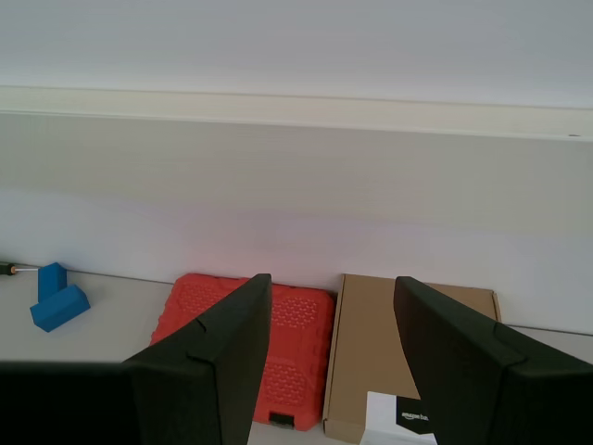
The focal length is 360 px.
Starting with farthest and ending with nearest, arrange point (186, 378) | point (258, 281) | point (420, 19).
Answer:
point (420, 19) → point (258, 281) → point (186, 378)

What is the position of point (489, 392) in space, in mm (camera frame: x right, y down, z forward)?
(32, 29, 61)

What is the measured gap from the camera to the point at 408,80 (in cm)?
30.5

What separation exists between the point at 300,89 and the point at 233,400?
0.30 meters

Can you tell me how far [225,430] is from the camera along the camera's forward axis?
0.209 feet

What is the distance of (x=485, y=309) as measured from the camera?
413 millimetres

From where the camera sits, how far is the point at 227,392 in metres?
0.06

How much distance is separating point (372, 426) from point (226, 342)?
0.34 metres

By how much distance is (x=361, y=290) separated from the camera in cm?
43.5

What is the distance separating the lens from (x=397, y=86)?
0.31 metres

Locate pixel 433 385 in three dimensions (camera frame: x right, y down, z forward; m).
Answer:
(0.030, 0.036, 0.081)

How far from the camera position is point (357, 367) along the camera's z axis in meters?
0.38

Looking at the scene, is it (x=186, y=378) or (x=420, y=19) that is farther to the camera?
(x=420, y=19)

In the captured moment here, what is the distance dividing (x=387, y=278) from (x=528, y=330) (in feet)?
0.70

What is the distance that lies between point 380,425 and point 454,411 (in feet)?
1.04

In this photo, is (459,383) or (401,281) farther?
(401,281)

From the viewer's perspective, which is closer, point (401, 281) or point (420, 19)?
point (401, 281)

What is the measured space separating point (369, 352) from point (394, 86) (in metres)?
0.27

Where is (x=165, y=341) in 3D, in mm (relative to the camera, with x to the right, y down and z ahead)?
(-24, 21, 63)

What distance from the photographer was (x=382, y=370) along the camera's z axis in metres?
0.38

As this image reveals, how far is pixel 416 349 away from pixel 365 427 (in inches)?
12.03

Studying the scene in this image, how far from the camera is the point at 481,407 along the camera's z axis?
6.3 centimetres

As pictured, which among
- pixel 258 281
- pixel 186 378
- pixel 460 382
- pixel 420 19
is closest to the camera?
pixel 186 378
